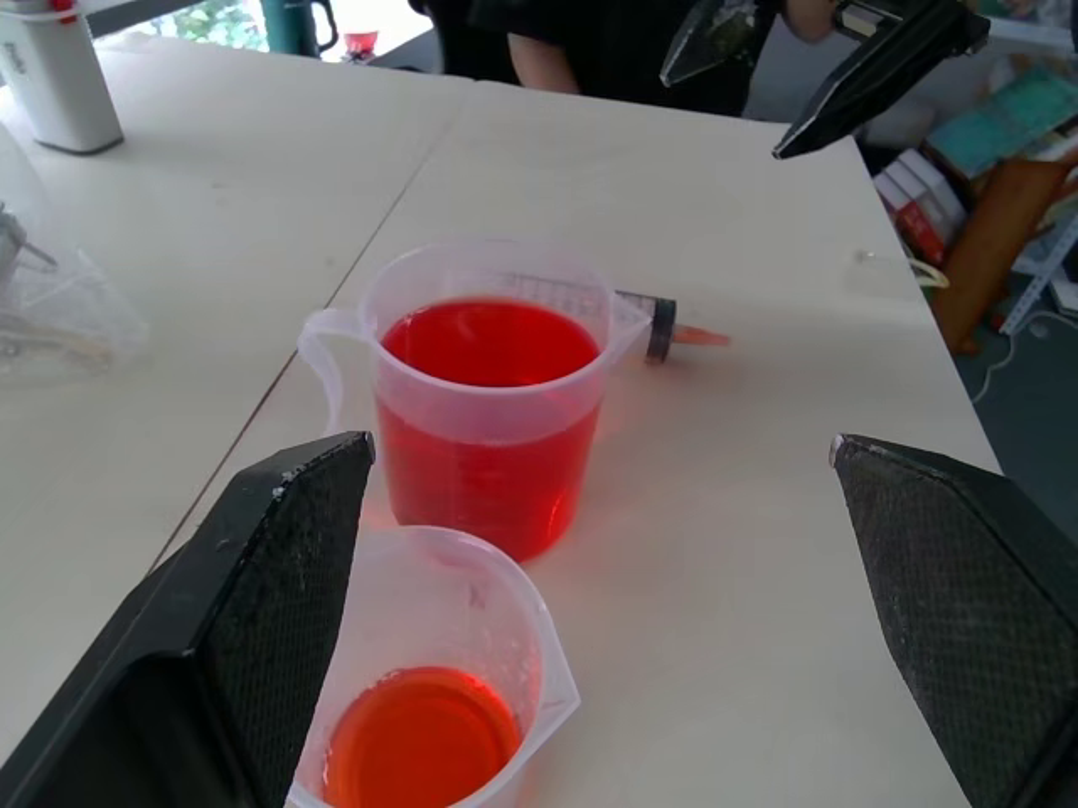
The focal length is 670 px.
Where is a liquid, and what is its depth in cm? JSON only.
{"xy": [418, 743], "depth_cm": 20.8}
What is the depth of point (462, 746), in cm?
21.0
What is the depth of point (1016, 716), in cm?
6.3
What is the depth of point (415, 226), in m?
0.461
